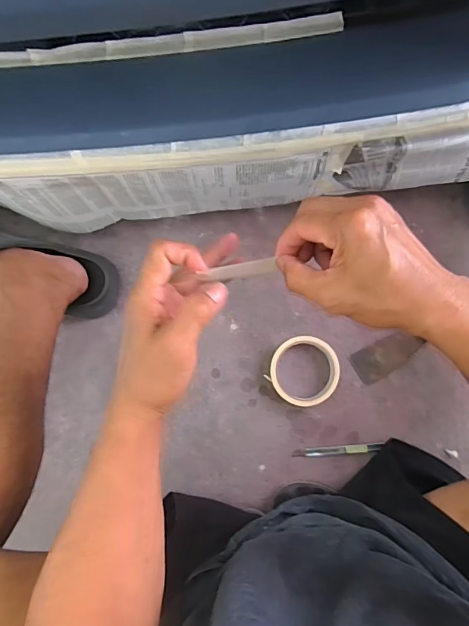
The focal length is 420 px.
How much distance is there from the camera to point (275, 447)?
573 mm

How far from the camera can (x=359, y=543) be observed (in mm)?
400

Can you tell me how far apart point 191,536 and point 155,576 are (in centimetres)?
16.5

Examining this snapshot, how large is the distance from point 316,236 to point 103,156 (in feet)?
0.80

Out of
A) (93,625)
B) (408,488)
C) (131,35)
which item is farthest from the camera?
(408,488)

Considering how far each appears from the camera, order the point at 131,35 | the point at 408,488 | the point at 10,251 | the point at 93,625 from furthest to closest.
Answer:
the point at 10,251 > the point at 408,488 > the point at 131,35 > the point at 93,625

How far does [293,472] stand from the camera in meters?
0.57

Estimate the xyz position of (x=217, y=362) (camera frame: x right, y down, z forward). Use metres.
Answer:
(-0.024, 0.071, 0.599)

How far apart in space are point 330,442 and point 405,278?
35.5 cm

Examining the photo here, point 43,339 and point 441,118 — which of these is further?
point 43,339

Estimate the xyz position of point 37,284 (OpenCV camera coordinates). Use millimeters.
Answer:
(-237, -34, 512)

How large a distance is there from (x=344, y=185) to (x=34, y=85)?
1.176 feet

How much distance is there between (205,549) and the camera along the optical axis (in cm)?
44.9

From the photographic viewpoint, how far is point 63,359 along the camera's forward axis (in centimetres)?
59.4

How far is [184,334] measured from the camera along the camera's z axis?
0.935 feet

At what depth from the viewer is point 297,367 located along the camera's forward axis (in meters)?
0.59

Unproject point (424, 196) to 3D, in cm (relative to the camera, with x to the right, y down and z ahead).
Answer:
(27.9, -17.0, 61.2)

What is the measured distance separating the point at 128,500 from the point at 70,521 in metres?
0.04

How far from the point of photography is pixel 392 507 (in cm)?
46.6

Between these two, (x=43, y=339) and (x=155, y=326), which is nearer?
(x=155, y=326)

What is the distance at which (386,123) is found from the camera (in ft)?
1.36

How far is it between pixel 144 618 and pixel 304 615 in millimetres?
123

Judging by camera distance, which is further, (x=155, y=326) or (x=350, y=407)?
(x=350, y=407)
